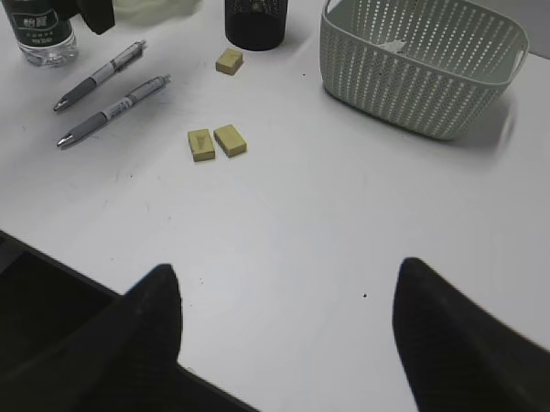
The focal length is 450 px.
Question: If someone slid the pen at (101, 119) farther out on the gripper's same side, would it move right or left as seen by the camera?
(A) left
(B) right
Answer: (A)

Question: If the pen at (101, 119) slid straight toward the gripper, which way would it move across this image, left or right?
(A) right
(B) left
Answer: (A)

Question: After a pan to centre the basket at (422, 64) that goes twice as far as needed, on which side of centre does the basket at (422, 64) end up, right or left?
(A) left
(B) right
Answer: (A)

